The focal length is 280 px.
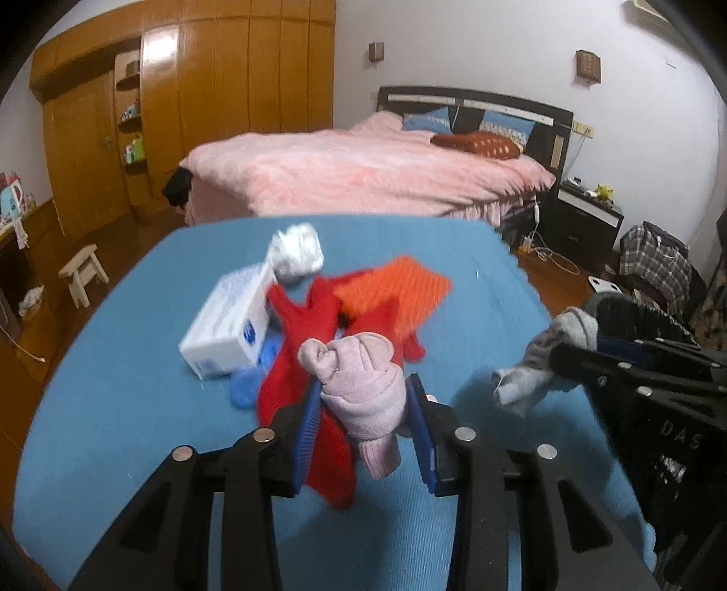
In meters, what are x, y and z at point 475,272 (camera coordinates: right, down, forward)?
(0.140, -0.047, 0.326)

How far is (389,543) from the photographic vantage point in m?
0.112

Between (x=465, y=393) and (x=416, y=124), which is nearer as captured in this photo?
(x=465, y=393)

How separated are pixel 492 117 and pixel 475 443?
233.3 cm

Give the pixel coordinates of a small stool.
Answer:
(83, 272)

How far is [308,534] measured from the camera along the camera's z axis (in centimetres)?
11.5

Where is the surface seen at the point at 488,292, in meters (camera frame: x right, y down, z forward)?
(0.142, -0.020, 0.294)

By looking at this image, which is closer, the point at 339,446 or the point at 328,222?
the point at 339,446

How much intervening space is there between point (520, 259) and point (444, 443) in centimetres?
163.7

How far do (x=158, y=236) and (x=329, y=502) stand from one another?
2301 millimetres

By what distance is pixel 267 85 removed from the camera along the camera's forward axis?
7.131 feet

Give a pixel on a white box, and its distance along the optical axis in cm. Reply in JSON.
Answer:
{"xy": [227, 318], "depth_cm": 18.4}

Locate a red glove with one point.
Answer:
(285, 379)

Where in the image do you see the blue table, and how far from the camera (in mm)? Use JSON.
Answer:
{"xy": [136, 408], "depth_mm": 161}

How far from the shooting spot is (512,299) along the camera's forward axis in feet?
0.941

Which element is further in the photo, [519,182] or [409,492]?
[519,182]

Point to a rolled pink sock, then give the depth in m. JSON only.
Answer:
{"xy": [363, 382], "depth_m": 0.108}

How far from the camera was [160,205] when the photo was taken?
218.0 cm

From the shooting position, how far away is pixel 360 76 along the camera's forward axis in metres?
2.341

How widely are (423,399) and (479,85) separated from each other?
259.4cm

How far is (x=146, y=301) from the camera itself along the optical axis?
268 millimetres

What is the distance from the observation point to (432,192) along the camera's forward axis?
0.738 metres
